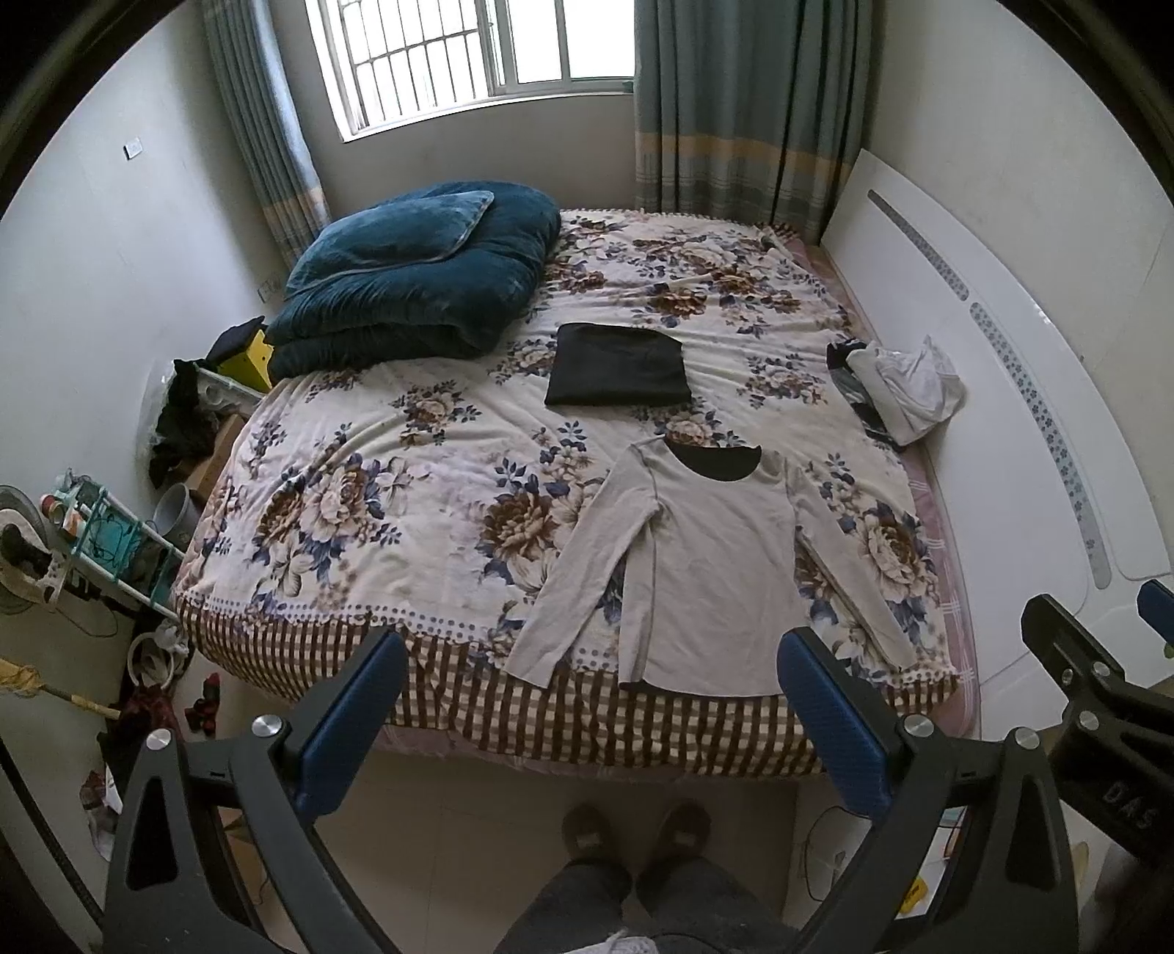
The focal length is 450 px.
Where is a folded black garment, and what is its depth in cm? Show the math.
Location: (621, 364)
Endpoints: (552, 364), (684, 364)
Size in the image = 684 - 552 = 132 px
Real size ≈ 29.4 cm
Depth = focal length * real size / size in the image = 450 * 29.4 / 132 = 100.2 cm
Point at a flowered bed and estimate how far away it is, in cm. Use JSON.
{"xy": [382, 483], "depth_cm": 86.0}
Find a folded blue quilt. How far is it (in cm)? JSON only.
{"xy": [417, 279], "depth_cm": 94.2}
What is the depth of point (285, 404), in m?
1.04
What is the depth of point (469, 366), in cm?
103.3
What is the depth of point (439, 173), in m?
1.56
